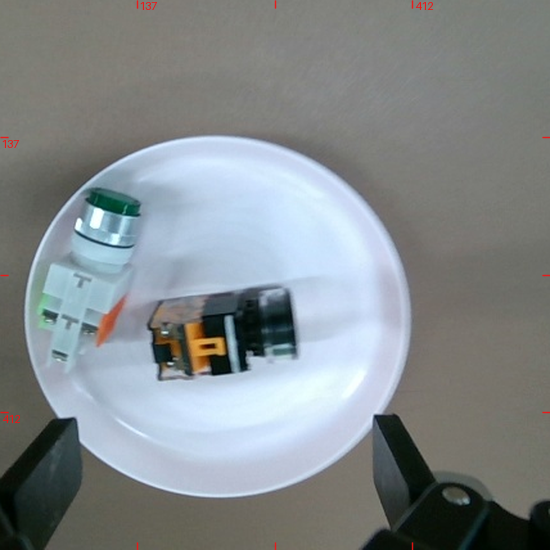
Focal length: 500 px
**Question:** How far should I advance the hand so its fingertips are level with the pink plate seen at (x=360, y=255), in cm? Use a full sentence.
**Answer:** Ignoring sideways offset, the pink plate seen at (x=360, y=255) is ahead of the fingertips along the approach axis by 9.0cm.

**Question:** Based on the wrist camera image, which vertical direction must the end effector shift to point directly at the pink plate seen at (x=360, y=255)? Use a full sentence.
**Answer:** Judging by the wrist camera, the tool tip reaches alignment with the pink plate seen at (x=360, y=255) by moving up.

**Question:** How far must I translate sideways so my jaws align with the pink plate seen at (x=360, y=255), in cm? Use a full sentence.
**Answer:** Relative to the jaws, the side-to-side position of the pink plate seen at (x=360, y=255) is 6.2cm to the right.

